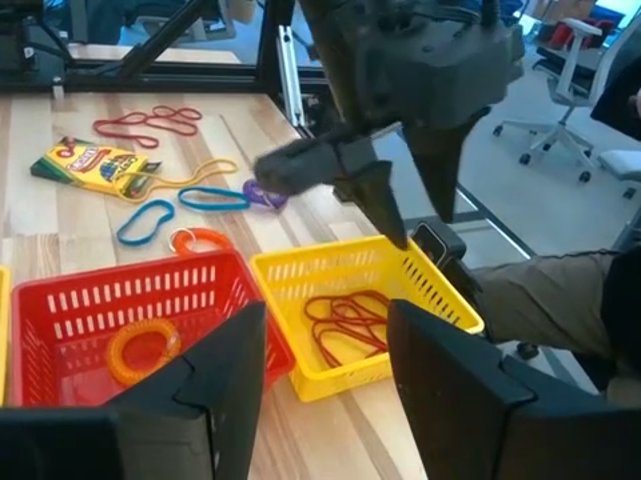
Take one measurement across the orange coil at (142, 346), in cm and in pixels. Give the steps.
Actual size: about 5.0 cm
Edge pixels: (110, 368), (173, 326)
Size in pixels = sqrt((173 - 110)^2 + (368 - 326)^2) = 76 px
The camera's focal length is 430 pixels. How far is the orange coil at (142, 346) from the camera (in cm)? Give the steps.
Distance = focal length * actual size / size in pixels = 430 * 5.0 / 76 = 28.3 cm
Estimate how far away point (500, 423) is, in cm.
6.0
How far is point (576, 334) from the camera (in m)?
0.73
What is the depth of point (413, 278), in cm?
38.2
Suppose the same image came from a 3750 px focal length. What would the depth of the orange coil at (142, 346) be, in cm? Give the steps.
Distance = focal length * actual size / size in pixels = 3750 * 5.0 / 76 = 246.7 cm
